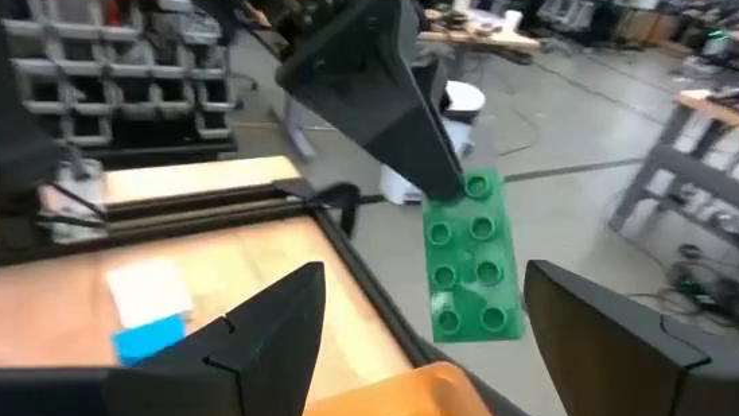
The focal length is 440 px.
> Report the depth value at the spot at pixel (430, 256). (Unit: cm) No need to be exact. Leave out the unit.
17
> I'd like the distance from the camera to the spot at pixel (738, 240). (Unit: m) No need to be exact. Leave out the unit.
2.13
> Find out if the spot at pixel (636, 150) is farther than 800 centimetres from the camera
No.
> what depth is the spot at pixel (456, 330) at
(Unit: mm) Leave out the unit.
156
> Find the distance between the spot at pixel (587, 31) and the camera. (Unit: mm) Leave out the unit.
6011
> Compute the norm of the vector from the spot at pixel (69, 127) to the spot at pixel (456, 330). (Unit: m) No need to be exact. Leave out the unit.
2.25
